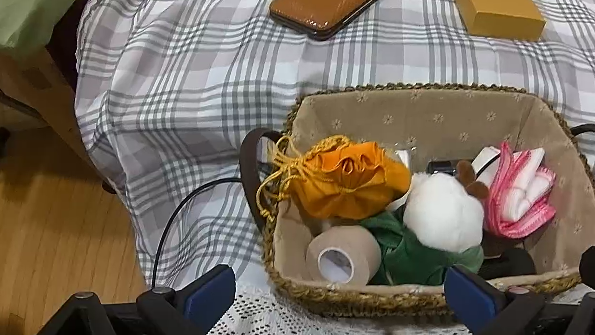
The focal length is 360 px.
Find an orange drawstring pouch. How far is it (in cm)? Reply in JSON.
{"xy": [352, 180], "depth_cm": 20.9}
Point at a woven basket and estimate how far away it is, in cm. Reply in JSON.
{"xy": [415, 102], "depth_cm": 30.1}
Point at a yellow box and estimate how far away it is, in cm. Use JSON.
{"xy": [497, 6], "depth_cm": 31.3}
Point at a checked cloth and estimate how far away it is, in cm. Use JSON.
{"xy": [192, 63], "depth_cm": 33.1}
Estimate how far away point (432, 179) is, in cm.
22.7
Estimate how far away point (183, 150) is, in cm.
33.5
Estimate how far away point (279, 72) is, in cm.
31.3
